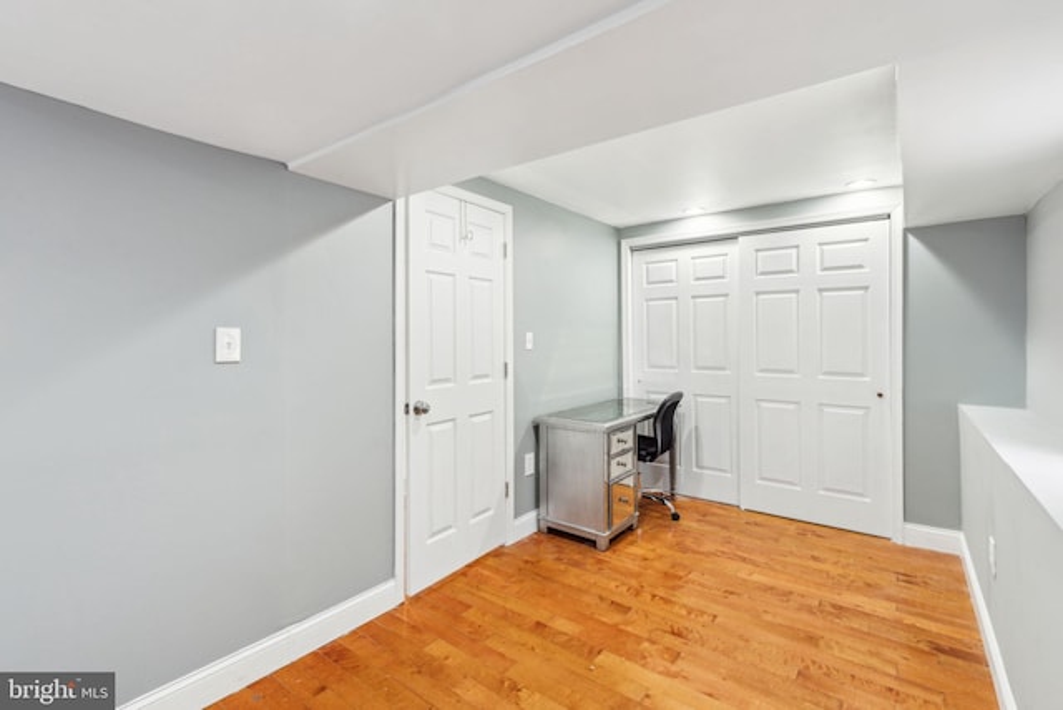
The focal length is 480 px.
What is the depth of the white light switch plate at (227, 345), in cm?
177.6
